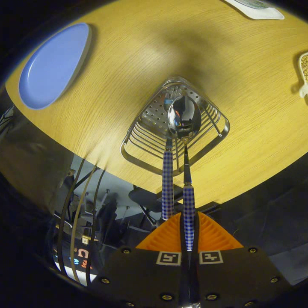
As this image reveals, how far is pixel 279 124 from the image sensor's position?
0.645ft

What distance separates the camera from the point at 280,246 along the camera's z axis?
294mm

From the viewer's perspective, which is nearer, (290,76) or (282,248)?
(290,76)

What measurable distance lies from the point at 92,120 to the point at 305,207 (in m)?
0.833

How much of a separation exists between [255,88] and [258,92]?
11 millimetres

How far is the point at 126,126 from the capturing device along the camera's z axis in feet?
0.797

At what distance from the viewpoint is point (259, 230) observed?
17.55 inches

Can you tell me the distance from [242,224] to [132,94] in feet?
2.616

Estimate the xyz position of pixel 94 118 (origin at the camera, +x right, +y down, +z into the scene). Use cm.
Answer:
(-11.0, -7.3, 23.1)

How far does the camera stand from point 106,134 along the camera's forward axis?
0.255 meters

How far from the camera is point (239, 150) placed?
26.2 centimetres

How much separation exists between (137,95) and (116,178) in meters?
1.284

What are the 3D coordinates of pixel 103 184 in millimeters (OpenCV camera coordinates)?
(-563, 358, 1435)

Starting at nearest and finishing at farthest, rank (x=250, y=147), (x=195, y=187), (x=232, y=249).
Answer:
(x=232, y=249) → (x=250, y=147) → (x=195, y=187)

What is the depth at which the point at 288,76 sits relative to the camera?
4.72 inches

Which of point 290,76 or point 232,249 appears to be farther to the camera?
point 290,76

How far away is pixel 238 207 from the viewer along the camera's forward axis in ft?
1.951
